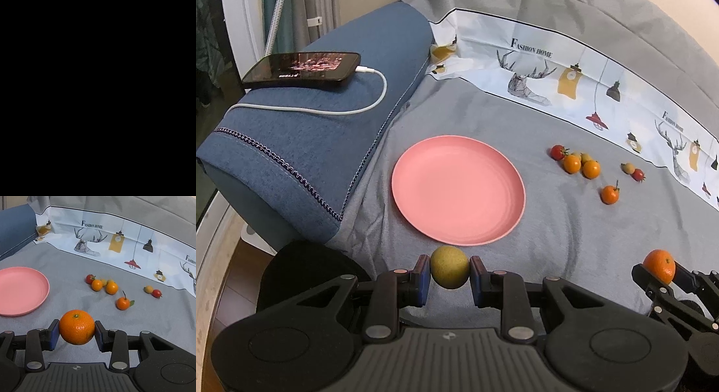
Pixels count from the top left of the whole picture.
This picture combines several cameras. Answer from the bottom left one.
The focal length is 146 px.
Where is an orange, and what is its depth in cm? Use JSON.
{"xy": [76, 326], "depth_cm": 12.3}
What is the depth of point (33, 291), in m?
0.396
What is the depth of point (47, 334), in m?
0.100
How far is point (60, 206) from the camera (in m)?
0.650
